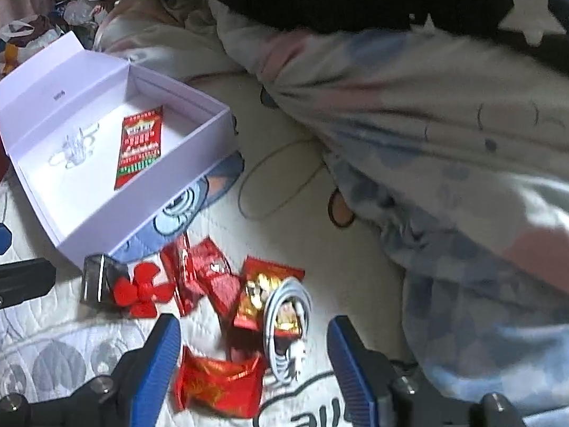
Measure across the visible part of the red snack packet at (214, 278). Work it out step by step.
Actual size ~ 3.0 cm
Edge pixels: (201, 287), (230, 269)
Size in pixels = sqrt((230 - 201)**2 + (287 - 269)**2) = 34 px
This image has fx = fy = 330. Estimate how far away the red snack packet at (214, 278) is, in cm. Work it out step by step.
Distance = focal length * actual size / size in pixels = 330 * 3.0 / 34 = 29.1 cm
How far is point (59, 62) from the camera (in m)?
0.470
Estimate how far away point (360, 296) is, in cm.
25.7
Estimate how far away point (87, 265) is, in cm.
26.1
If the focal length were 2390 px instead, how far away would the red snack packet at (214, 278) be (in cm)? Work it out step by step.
Distance = focal length * actual size / size in pixels = 2390 * 3.0 / 34 = 210.9 cm
